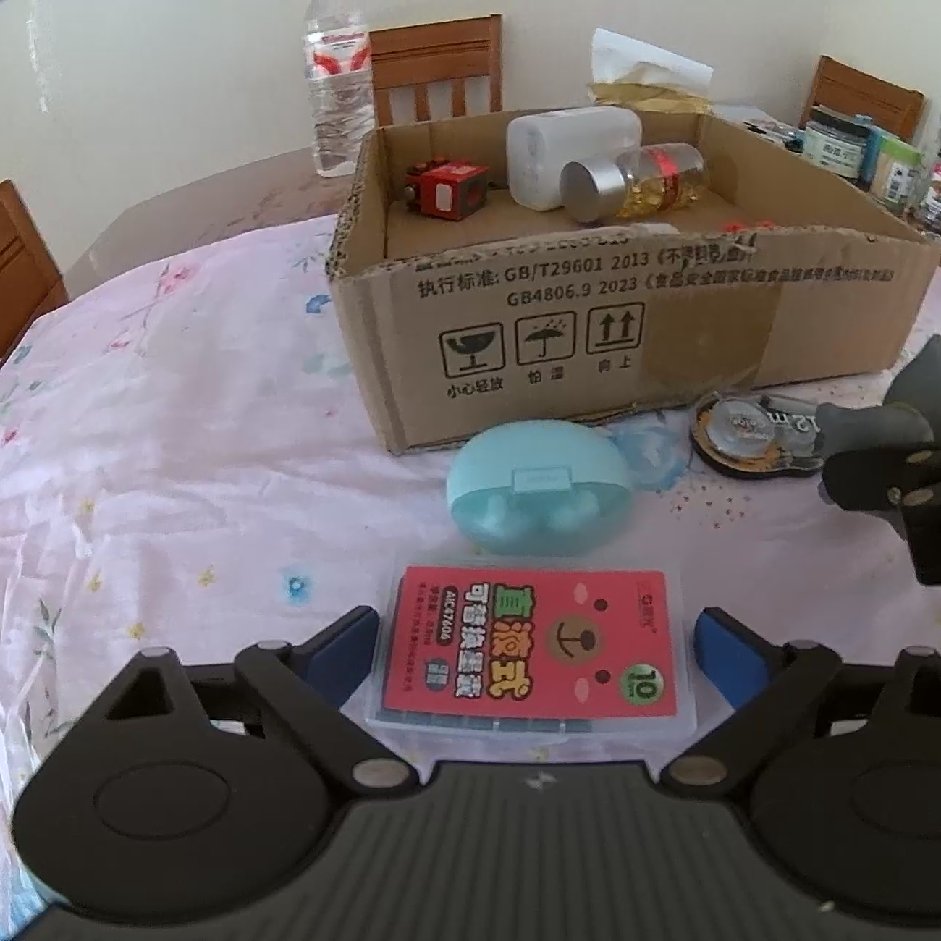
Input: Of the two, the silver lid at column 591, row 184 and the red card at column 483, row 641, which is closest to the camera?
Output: The red card.
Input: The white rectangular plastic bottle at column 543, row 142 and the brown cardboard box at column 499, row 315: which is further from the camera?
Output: The white rectangular plastic bottle.
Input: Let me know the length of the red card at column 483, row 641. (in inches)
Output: About 3.0 in.
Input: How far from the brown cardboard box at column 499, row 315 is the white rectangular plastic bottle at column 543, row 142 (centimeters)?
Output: About 19.0 cm.
